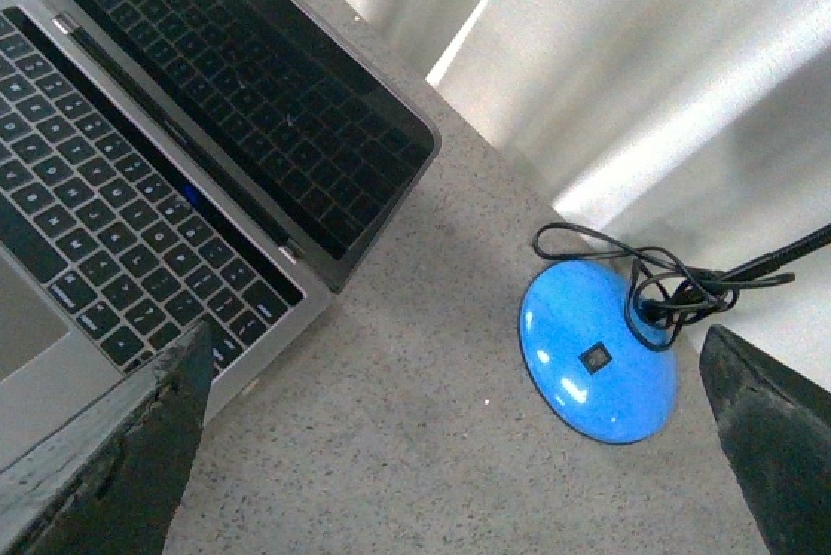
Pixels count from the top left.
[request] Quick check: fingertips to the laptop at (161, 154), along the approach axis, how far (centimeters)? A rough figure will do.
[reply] 26 cm
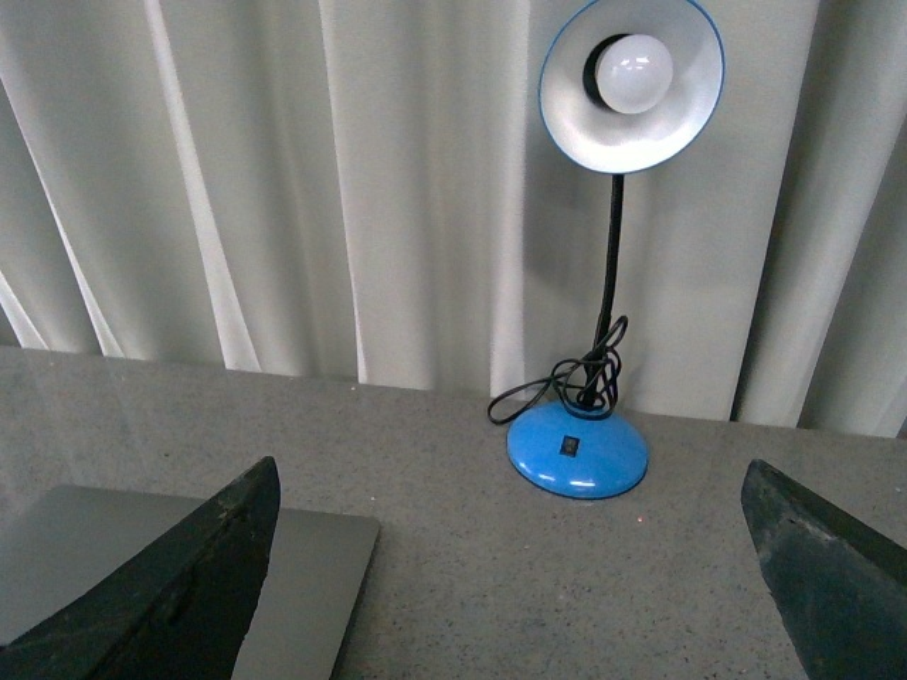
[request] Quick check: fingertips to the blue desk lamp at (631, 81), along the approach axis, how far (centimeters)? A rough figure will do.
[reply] 33 cm
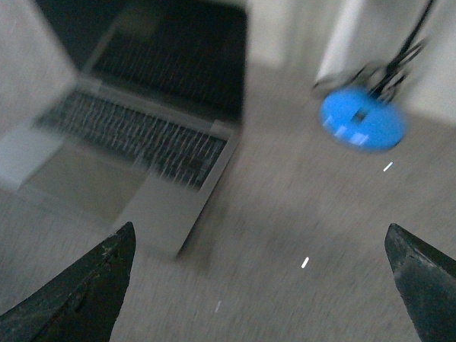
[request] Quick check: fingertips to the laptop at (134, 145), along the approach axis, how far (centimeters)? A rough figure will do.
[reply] 30 cm
